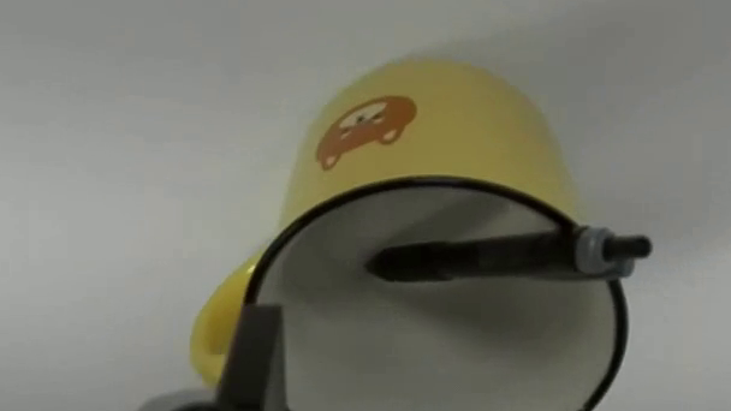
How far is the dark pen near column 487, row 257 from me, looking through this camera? Approx. 9 inches.
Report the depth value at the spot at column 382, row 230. Approx. 11 inches.
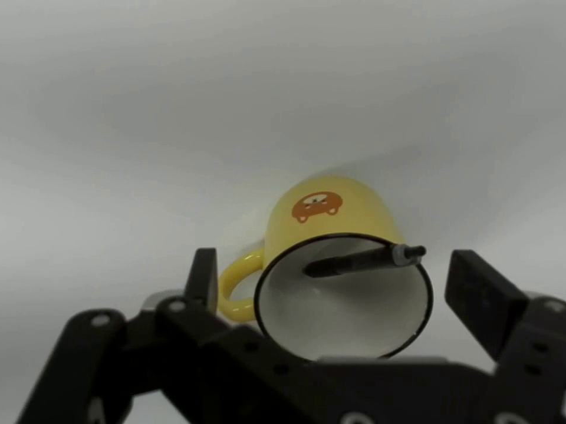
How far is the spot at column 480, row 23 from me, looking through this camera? Approx. 10 inches.
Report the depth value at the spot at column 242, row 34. Approx. 10 inches.
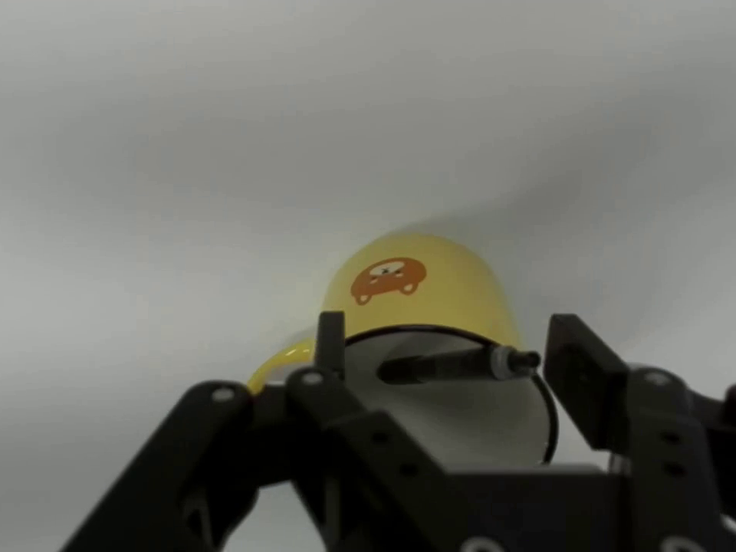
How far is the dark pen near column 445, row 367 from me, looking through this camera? Approx. 8 inches.
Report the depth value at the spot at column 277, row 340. Approx. 11 inches.
